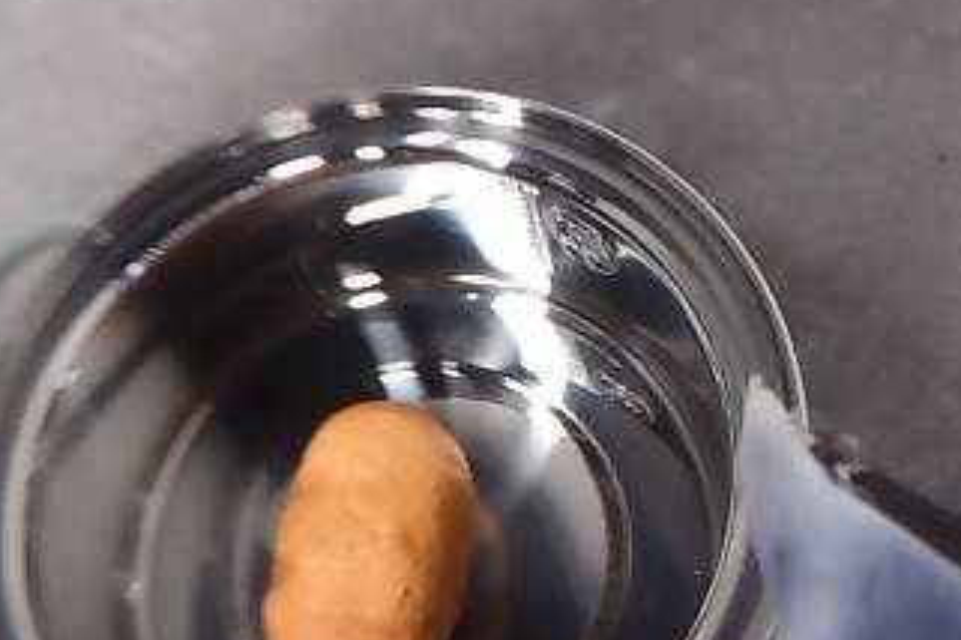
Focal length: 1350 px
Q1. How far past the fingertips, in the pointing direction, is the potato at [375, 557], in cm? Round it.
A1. 20

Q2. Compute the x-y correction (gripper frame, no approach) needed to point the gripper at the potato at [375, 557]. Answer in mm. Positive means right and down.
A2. [25, 159]

